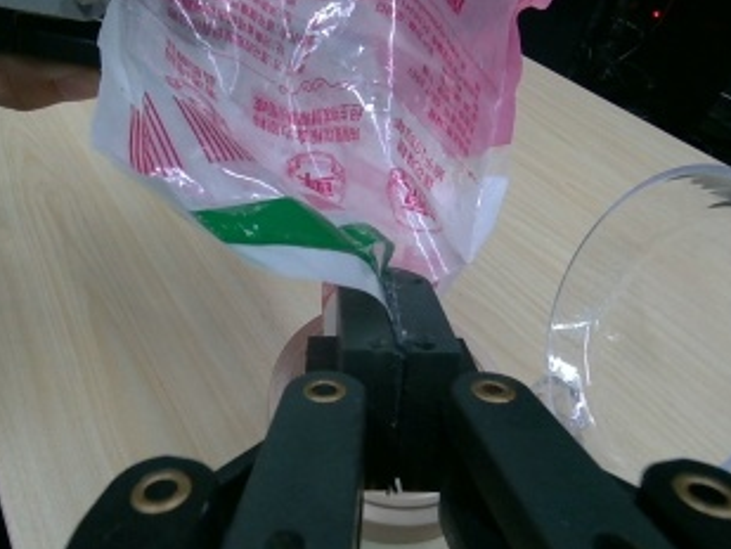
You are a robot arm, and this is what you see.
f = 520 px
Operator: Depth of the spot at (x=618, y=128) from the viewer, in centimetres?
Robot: 51.6 centimetres.
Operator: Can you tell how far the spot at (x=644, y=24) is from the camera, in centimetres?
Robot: 176.9 centimetres.
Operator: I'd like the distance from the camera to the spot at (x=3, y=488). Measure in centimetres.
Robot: 21.1 centimetres.
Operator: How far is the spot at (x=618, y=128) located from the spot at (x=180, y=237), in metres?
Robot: 0.428 metres.
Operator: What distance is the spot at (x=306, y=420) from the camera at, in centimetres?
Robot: 6.6 centimetres.
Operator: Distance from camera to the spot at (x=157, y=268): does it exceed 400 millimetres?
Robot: Nope.
